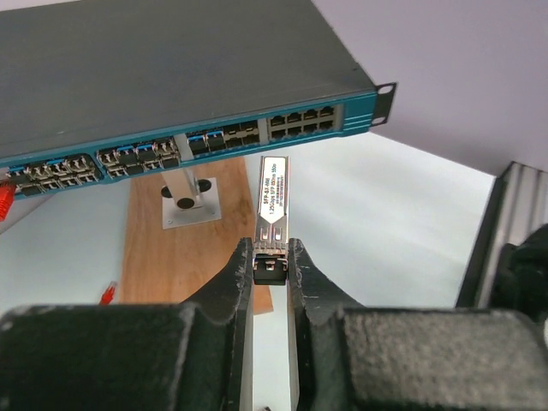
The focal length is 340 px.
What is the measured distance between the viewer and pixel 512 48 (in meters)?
0.530

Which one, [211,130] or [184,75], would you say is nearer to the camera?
[211,130]

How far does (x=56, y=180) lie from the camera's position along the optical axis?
0.855 feet

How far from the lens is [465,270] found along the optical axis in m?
0.521

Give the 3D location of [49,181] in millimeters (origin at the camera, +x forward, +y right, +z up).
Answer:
(260, -179, 21)

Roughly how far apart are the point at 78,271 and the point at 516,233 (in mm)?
724

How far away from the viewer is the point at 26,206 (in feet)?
1.956

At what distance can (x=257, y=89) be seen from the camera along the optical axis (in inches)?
10.99

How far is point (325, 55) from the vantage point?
1.006 ft

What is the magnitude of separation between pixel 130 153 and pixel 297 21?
0.749ft

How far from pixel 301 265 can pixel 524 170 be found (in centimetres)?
71.6

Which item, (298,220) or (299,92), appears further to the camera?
(298,220)

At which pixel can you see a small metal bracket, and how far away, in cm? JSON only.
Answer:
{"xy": [189, 201], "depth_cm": 52.9}

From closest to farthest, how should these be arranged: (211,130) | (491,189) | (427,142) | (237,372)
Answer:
1. (237,372)
2. (211,130)
3. (491,189)
4. (427,142)

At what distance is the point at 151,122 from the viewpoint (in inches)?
10.23

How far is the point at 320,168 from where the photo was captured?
2.160ft

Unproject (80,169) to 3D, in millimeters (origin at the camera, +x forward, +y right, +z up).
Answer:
(257, -152, 30)

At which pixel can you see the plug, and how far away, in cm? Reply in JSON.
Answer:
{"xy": [272, 201], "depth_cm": 13.9}

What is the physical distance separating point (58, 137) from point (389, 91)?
0.267 meters
